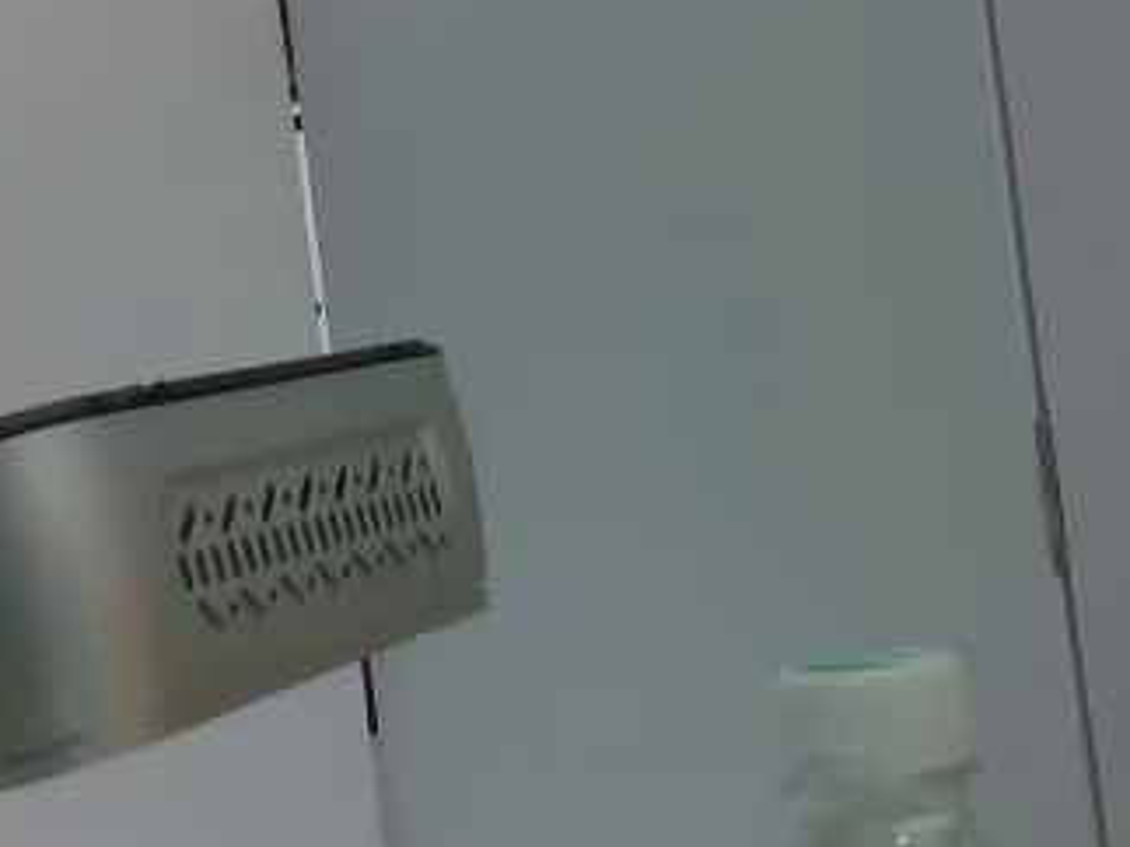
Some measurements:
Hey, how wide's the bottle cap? The bottle cap: about 0.020 metres.
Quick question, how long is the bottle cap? Roughly 0.031 metres at its longest.
